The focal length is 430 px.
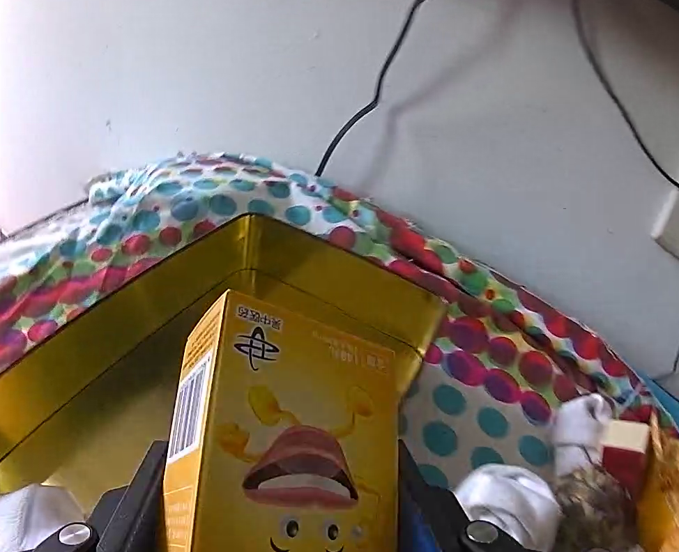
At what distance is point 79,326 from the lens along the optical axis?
188 mm

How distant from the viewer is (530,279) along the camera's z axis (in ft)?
1.27

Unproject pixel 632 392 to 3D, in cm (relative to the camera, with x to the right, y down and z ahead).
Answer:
(24.6, 8.2, 28.3)

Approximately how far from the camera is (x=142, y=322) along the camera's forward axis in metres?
0.24

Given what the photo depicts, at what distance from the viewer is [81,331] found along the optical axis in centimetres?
19.0

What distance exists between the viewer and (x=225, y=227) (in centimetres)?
27.7

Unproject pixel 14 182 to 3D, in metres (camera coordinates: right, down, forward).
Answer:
(-0.865, -0.295, 0.908)

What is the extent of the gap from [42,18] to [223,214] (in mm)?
691

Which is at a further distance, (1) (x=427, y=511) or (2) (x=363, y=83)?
(2) (x=363, y=83)

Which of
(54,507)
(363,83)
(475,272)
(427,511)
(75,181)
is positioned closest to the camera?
(427,511)

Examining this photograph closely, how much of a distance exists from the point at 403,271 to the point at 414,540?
278 mm

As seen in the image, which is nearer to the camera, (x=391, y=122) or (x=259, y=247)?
(x=259, y=247)

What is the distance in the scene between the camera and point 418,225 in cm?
42.8

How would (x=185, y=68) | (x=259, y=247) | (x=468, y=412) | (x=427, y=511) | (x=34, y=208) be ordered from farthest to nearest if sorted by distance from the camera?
(x=34, y=208), (x=185, y=68), (x=259, y=247), (x=468, y=412), (x=427, y=511)

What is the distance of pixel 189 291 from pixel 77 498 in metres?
0.15

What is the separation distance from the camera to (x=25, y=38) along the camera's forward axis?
62.3 cm

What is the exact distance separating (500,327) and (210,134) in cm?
41.2

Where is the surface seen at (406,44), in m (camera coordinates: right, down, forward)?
(0.068, -0.215, 0.354)

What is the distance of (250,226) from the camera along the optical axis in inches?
11.65

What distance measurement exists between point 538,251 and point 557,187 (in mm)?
64

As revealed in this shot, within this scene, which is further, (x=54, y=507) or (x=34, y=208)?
(x=34, y=208)

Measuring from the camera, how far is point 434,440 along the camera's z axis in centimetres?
23.7

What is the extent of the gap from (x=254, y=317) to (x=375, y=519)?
0.05 metres
